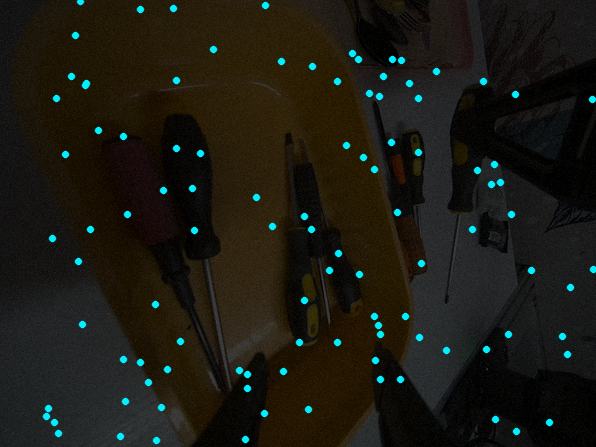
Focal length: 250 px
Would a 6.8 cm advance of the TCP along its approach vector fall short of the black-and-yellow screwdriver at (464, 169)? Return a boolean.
true
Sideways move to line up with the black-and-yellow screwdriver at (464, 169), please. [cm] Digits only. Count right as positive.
9.1
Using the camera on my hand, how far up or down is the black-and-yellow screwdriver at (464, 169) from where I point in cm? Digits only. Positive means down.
-4.2
